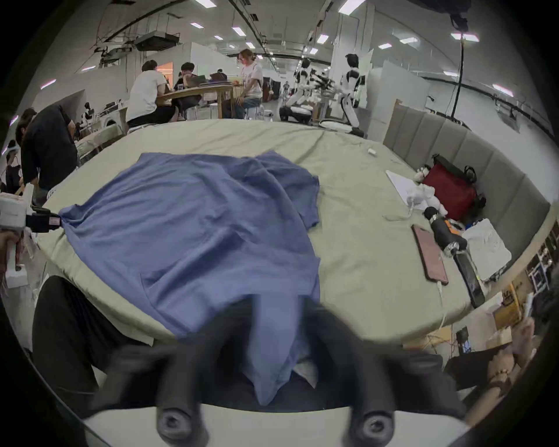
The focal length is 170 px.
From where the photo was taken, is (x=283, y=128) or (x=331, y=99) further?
(x=331, y=99)

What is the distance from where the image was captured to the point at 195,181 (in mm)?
344

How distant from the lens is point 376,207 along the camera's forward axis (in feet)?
1.205

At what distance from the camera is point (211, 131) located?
2.252 ft

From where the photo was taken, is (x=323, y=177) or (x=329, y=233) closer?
(x=329, y=233)

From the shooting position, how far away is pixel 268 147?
1.806ft

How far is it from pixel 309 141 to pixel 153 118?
185.4cm

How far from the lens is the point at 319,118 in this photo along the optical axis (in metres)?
3.624

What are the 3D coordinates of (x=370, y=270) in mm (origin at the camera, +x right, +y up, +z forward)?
(148, -76, 238)

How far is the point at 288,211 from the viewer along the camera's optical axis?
0.276m

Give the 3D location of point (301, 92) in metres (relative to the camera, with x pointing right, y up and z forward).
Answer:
(0.462, 2.819, 2.804)

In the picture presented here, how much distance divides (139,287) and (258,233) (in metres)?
0.197

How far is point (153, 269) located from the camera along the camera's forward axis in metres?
0.186

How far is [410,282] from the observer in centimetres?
22.3

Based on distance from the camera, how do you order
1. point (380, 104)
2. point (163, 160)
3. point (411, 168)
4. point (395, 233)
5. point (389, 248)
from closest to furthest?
1. point (389, 248)
2. point (395, 233)
3. point (163, 160)
4. point (411, 168)
5. point (380, 104)

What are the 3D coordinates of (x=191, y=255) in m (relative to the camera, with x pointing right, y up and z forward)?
(-0.120, -0.043, 0.203)

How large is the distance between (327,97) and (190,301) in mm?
4077

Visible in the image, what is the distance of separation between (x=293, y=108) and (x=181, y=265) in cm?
382.2

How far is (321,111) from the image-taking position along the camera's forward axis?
135.56 inches

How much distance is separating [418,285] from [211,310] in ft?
1.096

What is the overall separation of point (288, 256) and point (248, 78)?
2.431m

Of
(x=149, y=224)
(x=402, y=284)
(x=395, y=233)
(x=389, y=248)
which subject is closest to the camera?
(x=402, y=284)

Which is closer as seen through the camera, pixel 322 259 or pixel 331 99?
pixel 322 259
